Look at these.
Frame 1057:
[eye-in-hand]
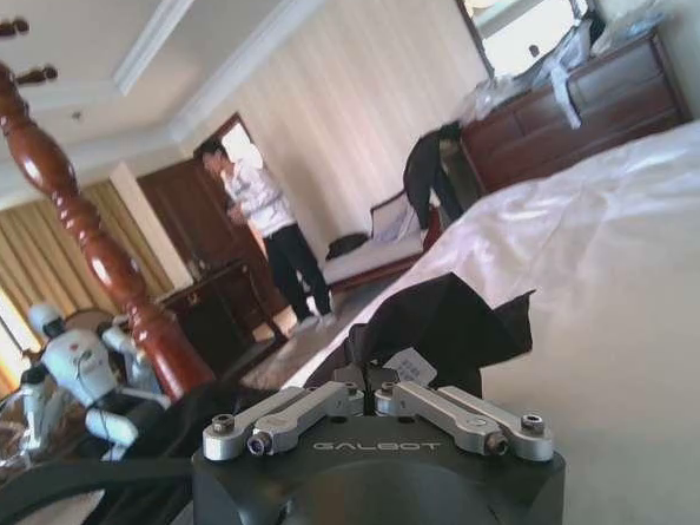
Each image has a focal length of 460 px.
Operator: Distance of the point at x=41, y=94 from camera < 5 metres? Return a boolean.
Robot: true
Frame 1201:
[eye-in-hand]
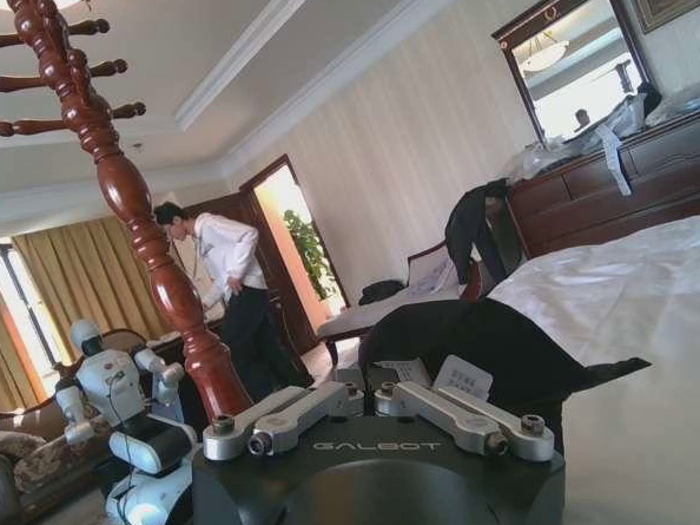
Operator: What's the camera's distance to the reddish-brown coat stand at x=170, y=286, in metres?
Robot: The camera's distance to the reddish-brown coat stand at x=170, y=286 comes out to 0.88 metres.
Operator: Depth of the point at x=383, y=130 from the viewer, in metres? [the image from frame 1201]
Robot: The depth of the point at x=383, y=130 is 4.05 metres.
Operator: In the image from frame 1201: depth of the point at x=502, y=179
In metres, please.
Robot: Looking through the camera, the point at x=502, y=179 is about 3.06 metres away.
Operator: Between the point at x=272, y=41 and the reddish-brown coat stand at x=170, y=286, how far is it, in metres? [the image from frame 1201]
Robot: The distance of the reddish-brown coat stand at x=170, y=286 from the point at x=272, y=41 is about 2.95 metres.
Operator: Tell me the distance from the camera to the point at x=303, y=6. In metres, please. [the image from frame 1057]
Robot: The point at x=303, y=6 lies at roughly 3.81 metres from the camera.
